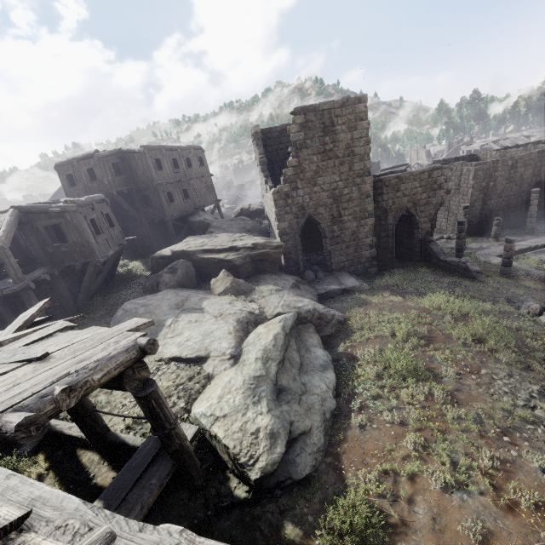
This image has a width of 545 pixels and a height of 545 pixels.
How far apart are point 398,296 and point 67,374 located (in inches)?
533

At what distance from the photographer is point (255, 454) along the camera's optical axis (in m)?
5.68

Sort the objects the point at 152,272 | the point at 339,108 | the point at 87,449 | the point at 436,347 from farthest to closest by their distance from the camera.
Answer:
the point at 152,272
the point at 339,108
the point at 436,347
the point at 87,449

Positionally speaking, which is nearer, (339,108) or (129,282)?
(339,108)

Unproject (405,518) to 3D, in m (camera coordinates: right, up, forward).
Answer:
(2.48, -4.57, 5.07)

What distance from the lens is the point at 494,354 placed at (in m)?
8.80

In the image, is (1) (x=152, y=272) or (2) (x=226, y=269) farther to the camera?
(1) (x=152, y=272)

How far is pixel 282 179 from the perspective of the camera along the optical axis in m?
15.4

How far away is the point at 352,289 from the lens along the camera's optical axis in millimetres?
15695

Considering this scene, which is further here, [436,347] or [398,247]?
[398,247]

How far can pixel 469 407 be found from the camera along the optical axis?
23.3ft

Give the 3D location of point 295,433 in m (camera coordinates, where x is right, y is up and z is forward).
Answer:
(0.57, -3.93, 6.64)

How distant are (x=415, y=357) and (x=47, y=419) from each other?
9.87 m

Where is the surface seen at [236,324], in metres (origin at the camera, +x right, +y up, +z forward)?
(-1.31, -1.86, 9.84)

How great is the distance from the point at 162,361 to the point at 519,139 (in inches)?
3424

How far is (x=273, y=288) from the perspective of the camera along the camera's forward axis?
13.4m

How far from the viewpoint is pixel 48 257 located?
13.5 metres

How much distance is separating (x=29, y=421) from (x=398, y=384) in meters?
8.59

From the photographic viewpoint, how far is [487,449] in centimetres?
593

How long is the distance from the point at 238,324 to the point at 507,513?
25.6 ft

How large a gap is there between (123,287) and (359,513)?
17059mm

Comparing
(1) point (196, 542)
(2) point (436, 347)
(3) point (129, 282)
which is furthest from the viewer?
(3) point (129, 282)

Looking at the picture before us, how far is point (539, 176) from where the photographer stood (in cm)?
2667
